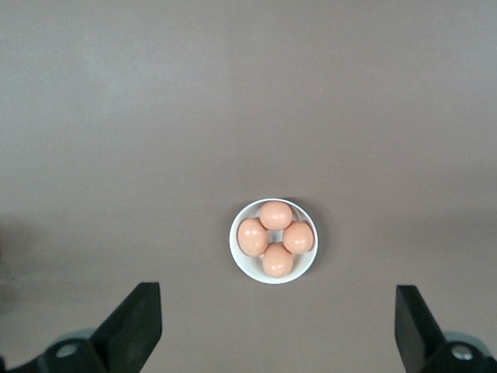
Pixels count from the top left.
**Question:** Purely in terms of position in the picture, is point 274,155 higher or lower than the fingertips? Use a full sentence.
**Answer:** Point 274,155 is higher in the picture.

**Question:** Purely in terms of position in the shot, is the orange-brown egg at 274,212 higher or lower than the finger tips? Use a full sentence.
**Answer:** The orange-brown egg at 274,212 is higher in the shot.

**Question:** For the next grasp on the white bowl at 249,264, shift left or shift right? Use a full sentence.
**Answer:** Measured against the claw, the white bowl at 249,264 lies left.

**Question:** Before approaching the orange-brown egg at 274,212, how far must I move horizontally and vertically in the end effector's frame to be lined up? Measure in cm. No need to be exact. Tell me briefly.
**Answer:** The gripper should go 3 cm left and 7 cm down.

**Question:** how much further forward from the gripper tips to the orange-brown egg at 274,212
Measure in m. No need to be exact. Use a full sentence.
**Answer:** The gripper's remaining advance to be level with the orange-brown egg at 274,212 is 0.36 m.

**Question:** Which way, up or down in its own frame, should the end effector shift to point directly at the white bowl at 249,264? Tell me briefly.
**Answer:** Shift down.

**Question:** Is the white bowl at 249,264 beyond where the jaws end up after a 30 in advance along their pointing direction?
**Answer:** No.

